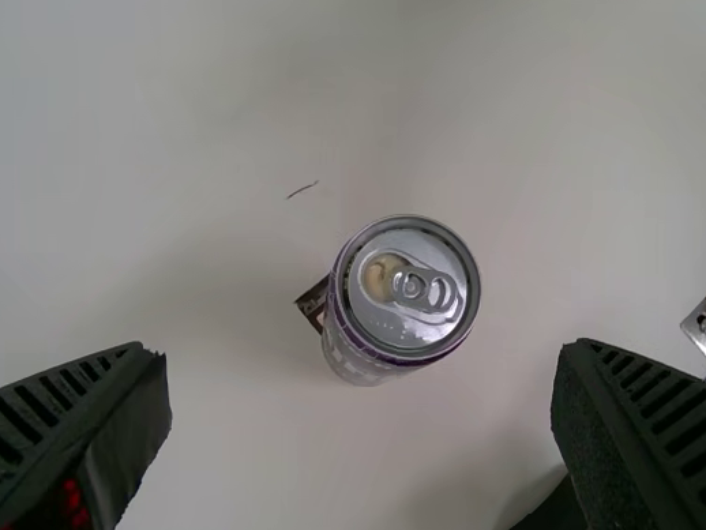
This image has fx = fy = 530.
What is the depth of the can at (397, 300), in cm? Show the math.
Real size: about 5.6 cm
Edge pixels: (327, 300), (479, 300)
Apparent size = 479 - 327 = 152 px
Depth = focal length * real size / apparent size = 530 * 5.6 / 152 = 19.5 cm
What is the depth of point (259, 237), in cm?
34.2
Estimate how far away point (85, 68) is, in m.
0.341
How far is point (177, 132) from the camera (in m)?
0.344
